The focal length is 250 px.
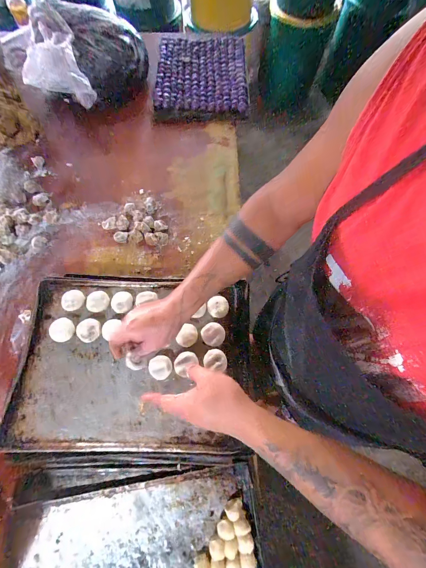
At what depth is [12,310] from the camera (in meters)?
0.594

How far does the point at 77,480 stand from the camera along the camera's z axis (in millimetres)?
478

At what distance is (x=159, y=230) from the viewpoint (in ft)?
2.185

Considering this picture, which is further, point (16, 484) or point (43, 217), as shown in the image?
point (43, 217)

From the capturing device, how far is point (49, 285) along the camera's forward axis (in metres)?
0.551

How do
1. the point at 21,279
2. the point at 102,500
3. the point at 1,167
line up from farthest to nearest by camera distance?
the point at 1,167
the point at 21,279
the point at 102,500

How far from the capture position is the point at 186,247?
0.642m

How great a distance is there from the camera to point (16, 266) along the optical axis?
0.644 m

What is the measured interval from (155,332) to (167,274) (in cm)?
22.3

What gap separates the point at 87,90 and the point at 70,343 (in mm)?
709

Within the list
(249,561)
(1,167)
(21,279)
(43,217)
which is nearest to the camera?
(249,561)

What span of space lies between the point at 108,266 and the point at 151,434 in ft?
1.308

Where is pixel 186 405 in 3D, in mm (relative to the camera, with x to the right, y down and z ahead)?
(-39, 180, 369)

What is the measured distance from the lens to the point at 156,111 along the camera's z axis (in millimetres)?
847

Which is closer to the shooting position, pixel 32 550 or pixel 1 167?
pixel 32 550

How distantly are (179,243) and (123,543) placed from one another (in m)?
0.610

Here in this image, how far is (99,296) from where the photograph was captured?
1.803 ft

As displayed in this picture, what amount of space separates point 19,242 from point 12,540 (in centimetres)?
64.1

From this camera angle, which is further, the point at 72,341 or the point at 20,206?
the point at 20,206

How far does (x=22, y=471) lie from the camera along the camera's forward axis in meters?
0.487

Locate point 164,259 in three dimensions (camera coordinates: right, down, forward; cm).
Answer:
(-12.5, -6.2, 63.9)

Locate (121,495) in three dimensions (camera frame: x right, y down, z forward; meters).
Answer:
(-0.173, 0.400, 0.471)

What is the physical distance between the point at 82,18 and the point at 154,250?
0.752m
